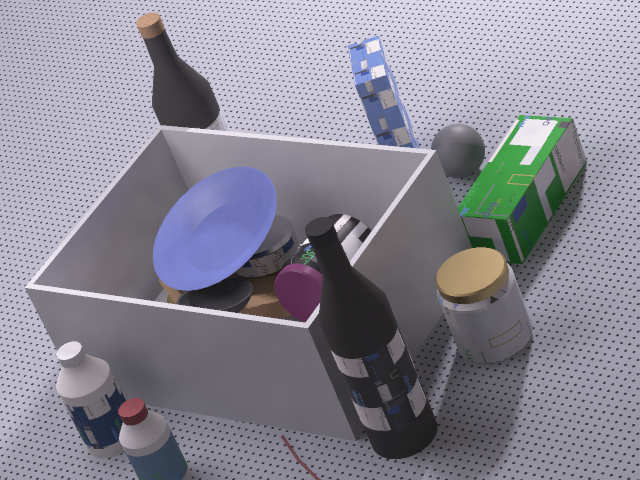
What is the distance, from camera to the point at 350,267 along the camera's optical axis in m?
2.573

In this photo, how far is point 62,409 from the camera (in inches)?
116.04

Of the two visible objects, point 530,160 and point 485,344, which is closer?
point 485,344

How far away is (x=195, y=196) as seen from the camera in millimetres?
2951

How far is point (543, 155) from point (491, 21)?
431mm

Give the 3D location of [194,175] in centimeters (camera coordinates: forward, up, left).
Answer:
(306.0, 7.9, 15.5)

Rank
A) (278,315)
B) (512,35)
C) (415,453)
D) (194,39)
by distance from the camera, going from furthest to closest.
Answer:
(194,39)
(512,35)
(278,315)
(415,453)

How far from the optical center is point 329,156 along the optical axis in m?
2.904

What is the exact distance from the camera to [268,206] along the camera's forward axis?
112.99 inches

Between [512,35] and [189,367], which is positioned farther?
[512,35]

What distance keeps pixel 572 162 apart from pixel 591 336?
294 millimetres

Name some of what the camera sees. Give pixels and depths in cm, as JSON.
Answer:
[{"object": "ball", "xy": [459, 150], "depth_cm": 300.4}, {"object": "bottle", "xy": [91, 399], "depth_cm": 279.7}]

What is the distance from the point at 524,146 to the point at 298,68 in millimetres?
516

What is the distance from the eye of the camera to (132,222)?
300.2 centimetres

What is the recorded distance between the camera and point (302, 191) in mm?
2974

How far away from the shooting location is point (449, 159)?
3.008 metres

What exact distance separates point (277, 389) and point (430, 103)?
596 millimetres

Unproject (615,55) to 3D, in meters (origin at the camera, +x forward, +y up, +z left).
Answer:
(3.146, 0.234, -0.374)
